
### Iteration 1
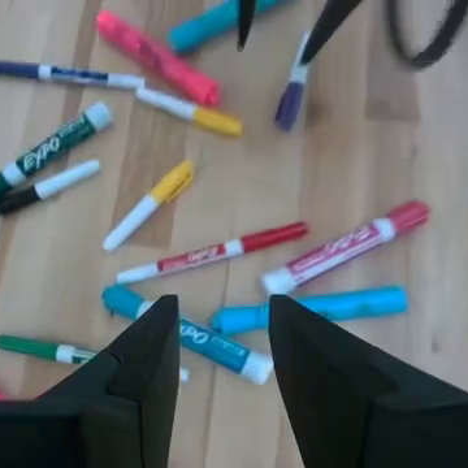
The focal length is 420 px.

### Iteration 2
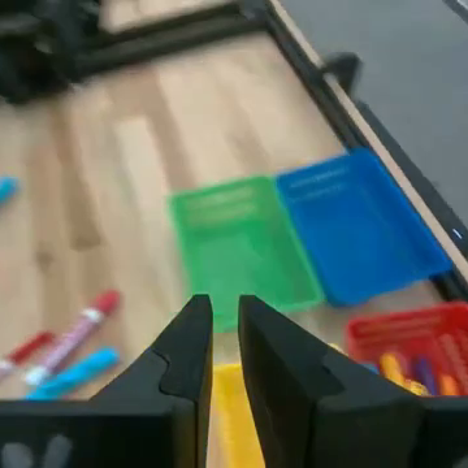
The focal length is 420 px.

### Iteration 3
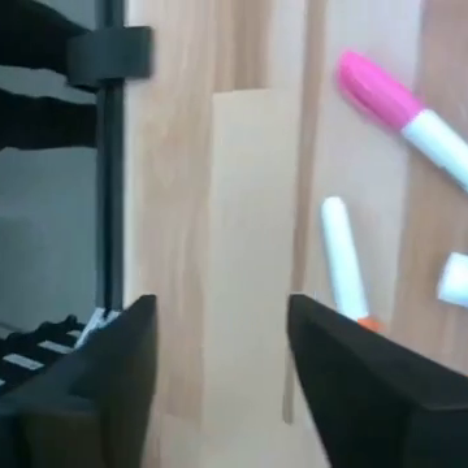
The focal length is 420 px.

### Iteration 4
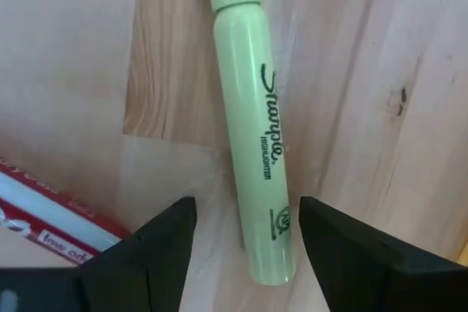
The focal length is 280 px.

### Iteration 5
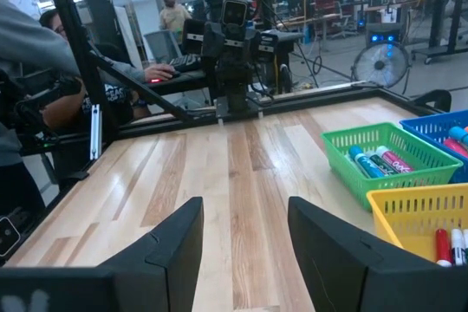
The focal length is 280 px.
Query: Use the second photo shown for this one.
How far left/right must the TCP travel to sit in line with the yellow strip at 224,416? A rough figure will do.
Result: right: 1 inch
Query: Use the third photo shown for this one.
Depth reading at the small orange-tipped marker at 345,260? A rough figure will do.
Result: approx. 7 inches
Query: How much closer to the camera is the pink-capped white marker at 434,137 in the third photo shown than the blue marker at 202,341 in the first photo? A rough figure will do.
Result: 5 inches
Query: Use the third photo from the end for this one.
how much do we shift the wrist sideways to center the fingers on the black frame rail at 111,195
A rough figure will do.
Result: left: 2 inches
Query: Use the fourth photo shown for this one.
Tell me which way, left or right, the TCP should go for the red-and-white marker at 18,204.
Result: left
